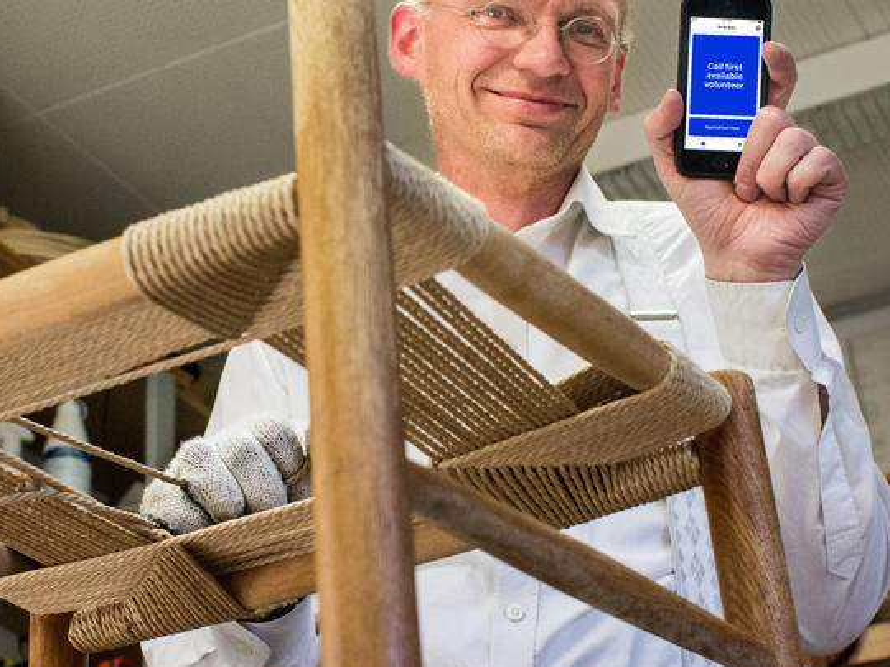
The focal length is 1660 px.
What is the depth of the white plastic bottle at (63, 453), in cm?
310.6
